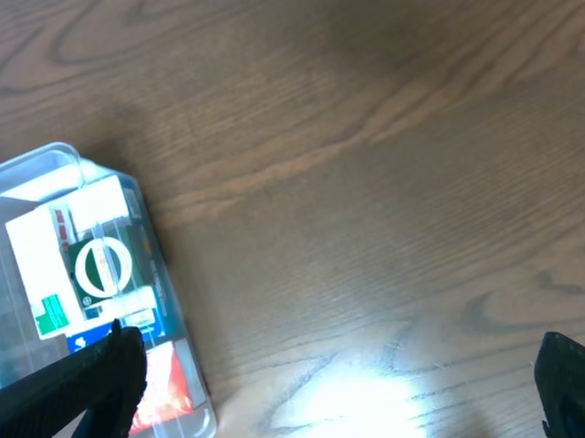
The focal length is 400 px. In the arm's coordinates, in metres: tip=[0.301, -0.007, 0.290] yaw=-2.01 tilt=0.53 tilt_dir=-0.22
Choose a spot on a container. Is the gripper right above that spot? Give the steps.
Container: pixel (63, 267)
Spot straight below the gripper: (379, 279)
Offset right in the picture ~ -0.299 m
Offset up in the picture ~ 0.010 m
Picture right, in the arm's axes = (cos(yaw), sin(yaw)) = (cos(-2.01), sin(-2.01)) = (-0.425, -0.905)
Picture up, in the arm's axes = (-sin(yaw), cos(yaw)) = (0.905, -0.425)
Move = offset right * picture right + offset up * picture up = -0.299 * (-0.425, -0.905) + 0.010 * (0.905, -0.425) = (0.136, 0.266) m
Target = tip + move = (0.301, -0.007) + (0.136, 0.266) = (0.437, 0.259) m
Distance to move = sqrt(0.136**2 + 0.266**2) = 0.299 m
Lined up (within 0.02 m)? 0.299 >= 0.02, so no
